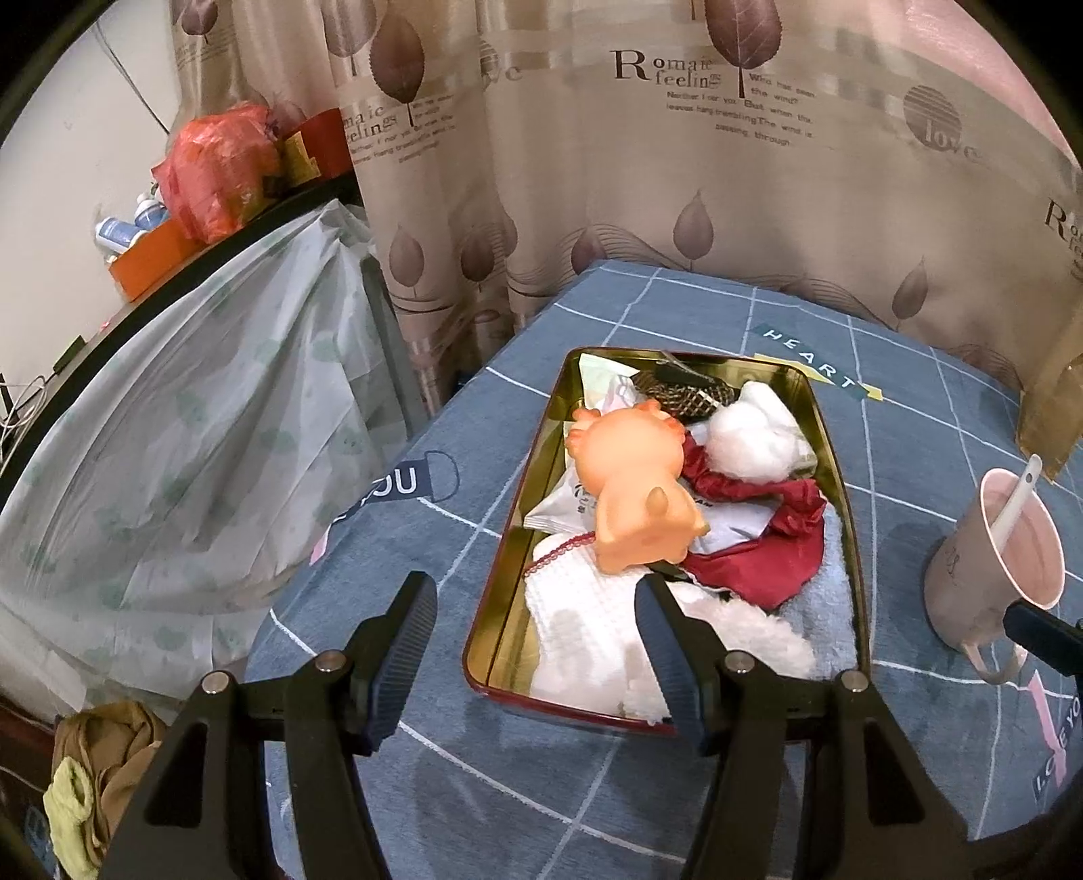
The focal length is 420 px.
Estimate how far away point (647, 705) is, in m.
0.13
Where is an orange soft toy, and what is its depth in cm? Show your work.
Pixel: (629, 453)
Edge pixels: (617, 409), (656, 560)
Size in the image = √((656 − 617)² + (560 − 409)²) = 156 px
True size ≈ 7.2 cm
Distance from the camera = focal length × true size / size in the image = 420 × 7.2 / 156 = 19.4 cm
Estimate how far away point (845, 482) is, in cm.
23.7
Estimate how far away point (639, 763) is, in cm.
15.4
